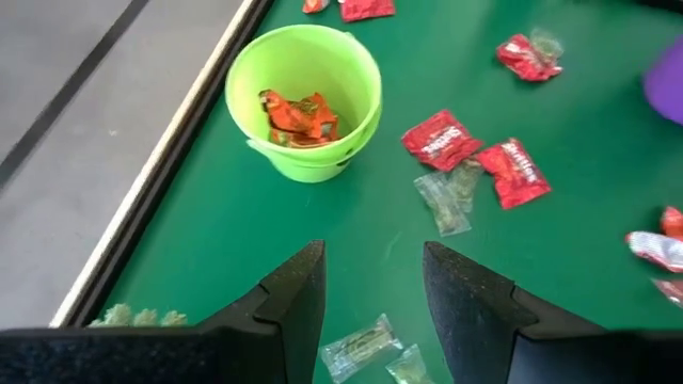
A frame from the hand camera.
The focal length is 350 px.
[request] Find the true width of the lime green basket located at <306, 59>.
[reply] About 15 cm.
